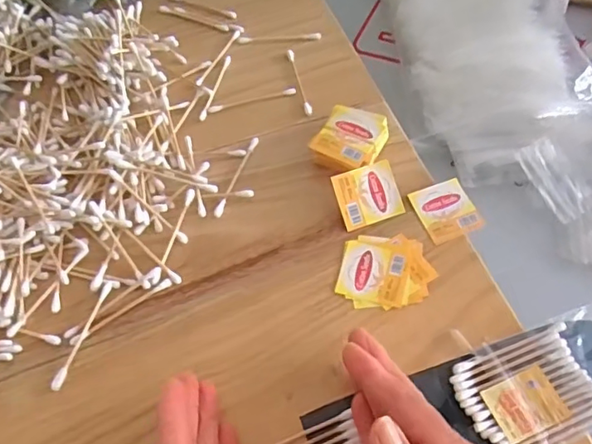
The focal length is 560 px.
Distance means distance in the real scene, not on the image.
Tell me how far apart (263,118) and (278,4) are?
133 millimetres

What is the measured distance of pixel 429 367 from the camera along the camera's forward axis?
1.089 ft

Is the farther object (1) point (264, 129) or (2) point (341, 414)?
(1) point (264, 129)

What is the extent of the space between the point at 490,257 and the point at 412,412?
0.672 feet

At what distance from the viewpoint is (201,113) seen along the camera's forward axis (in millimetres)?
436

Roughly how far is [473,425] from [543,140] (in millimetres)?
240

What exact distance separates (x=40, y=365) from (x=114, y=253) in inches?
3.25

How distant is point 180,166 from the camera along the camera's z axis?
1.340 ft

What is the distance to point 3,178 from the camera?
14.82 inches

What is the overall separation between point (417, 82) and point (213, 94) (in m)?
0.17

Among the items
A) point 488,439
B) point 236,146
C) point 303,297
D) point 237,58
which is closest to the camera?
point 488,439

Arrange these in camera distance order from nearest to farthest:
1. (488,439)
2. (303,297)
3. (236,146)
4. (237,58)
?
(488,439) < (303,297) < (236,146) < (237,58)

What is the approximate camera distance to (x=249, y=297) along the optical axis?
14.09 inches

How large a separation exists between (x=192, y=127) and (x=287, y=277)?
14.7cm

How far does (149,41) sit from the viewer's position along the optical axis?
0.45 meters

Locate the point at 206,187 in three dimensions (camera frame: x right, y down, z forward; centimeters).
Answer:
(-6.3, -2.4, 39.5)

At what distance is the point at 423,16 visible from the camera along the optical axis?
1.585 feet

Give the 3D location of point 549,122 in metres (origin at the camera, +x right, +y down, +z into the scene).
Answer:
(0.199, -0.078, 0.436)

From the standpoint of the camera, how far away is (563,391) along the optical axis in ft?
1.02

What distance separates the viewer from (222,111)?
17.28 inches

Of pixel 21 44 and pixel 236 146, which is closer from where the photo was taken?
pixel 236 146

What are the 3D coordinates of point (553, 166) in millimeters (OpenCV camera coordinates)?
(202, -44, 436)

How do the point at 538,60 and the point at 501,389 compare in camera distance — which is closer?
the point at 501,389
